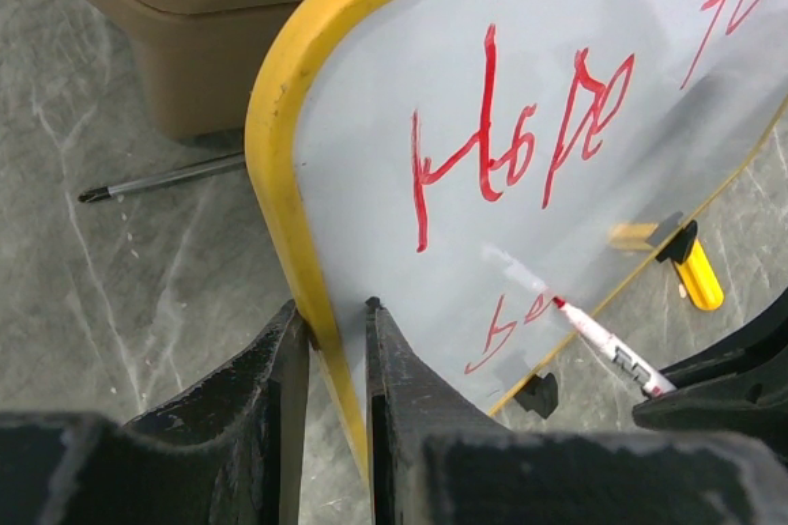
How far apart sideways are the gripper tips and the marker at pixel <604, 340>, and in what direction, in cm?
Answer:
For the marker at pixel <604, 340>: 11.5 cm right.
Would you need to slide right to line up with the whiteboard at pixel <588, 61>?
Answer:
Yes.
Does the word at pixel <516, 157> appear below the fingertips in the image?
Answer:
No.
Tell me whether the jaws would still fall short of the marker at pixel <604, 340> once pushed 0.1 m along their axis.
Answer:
No.
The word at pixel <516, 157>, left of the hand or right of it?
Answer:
Right.
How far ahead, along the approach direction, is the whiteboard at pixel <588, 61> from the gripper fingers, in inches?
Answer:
Roughly 1.7 in ahead of the tips.
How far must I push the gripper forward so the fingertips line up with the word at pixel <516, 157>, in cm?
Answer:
That'd be 2.8 cm.
